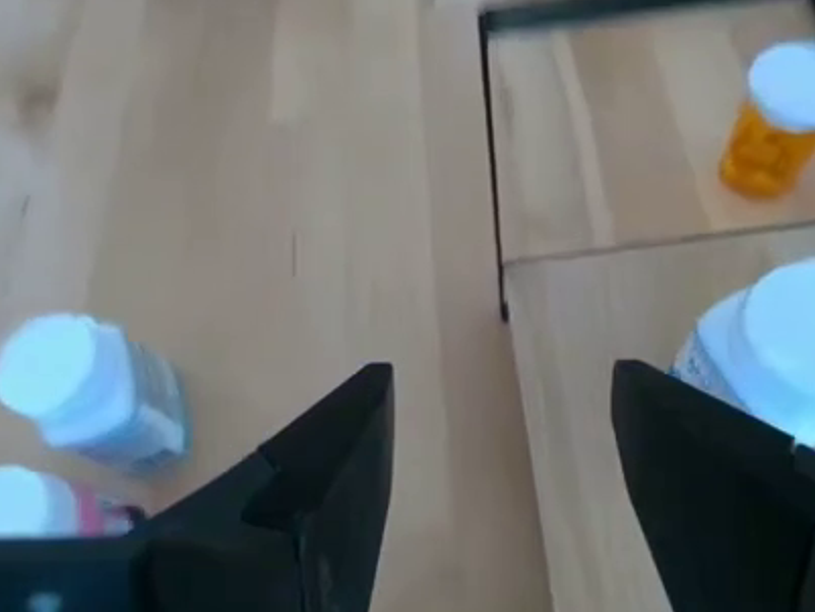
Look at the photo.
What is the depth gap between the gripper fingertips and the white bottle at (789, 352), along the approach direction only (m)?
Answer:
0.06 m
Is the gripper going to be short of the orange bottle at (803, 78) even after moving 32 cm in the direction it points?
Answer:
No
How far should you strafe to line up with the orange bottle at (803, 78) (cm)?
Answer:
14 cm to the right
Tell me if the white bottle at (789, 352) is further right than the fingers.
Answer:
Yes
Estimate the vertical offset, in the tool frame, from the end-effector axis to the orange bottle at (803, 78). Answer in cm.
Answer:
4 cm up
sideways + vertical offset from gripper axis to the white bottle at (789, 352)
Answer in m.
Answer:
0.08 m to the right / 0.02 m down
